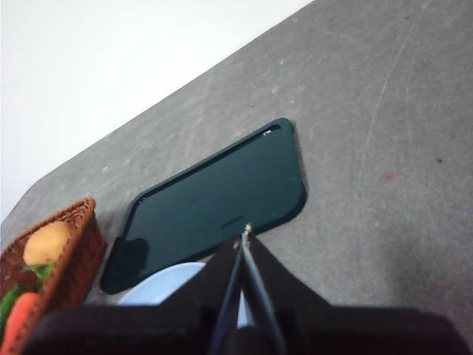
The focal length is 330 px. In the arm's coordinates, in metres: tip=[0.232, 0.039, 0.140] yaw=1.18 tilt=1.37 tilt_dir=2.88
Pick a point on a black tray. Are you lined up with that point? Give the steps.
Black tray: at (215, 203)
Where the gripper would land if lowered vertically: below the picture
Gap right in the picture: about -0.101 m
Gap up in the picture: about 0.206 m
Picture right, in the arm's axes = (cos(yaw), sin(yaw)) = (cos(1.18), sin(1.18)) = (0.381, 0.925)
Picture up, in the arm's axes = (-sin(yaw), cos(yaw)) = (-0.925, 0.381)
Move = gap right * picture right + gap up * picture up = -0.101 * (0.381, 0.925) + 0.206 * (-0.925, 0.381) = (-0.229, -0.015) m
Goal = tip + move = (0.232, 0.039) + (-0.229, -0.015) = (0.003, 0.024) m
Distance to move = sqrt((-0.229)^2 + (-0.015)^2) = 0.229 m
Lined up (within 0.02 m)? 0.229 >= 0.02, so no
